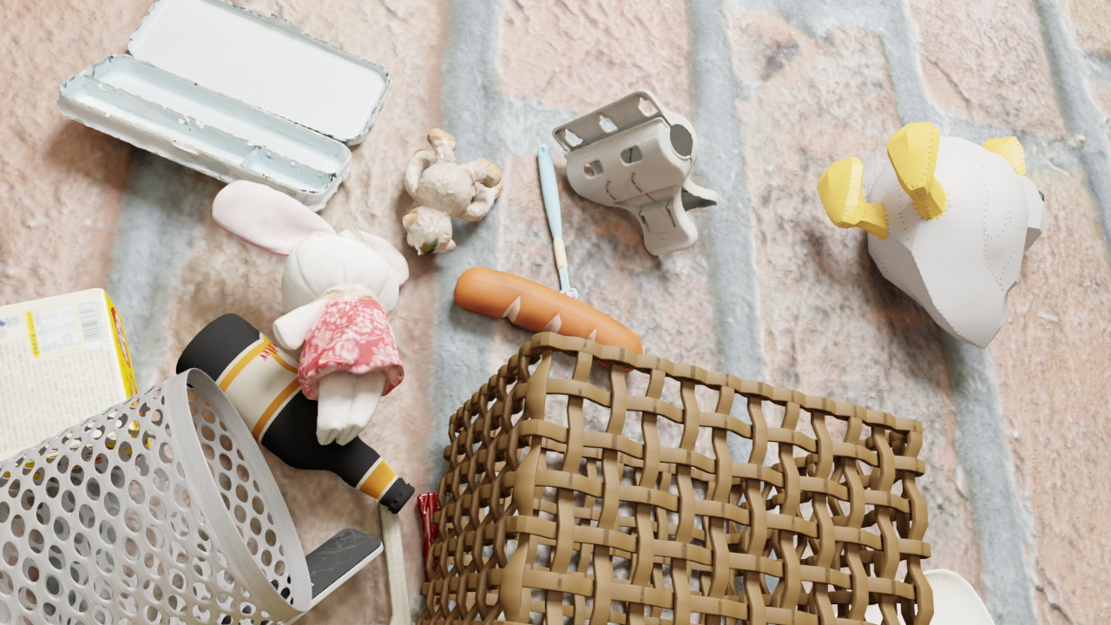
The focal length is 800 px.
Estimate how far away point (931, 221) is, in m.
0.69
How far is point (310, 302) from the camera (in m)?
0.51
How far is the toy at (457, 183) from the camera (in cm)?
65.6
